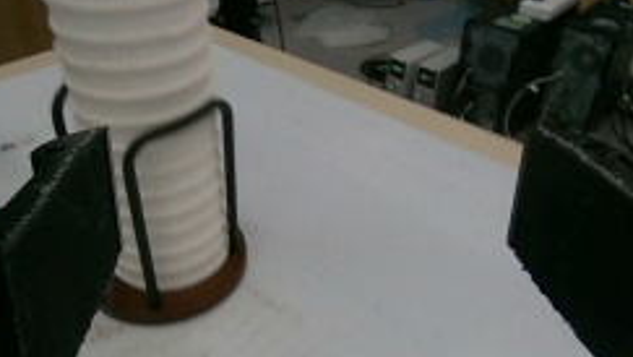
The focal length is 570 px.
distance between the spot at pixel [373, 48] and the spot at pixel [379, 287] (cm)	209
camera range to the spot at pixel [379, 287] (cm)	36
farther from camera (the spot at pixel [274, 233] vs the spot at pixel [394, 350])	spot at pixel [274, 233]
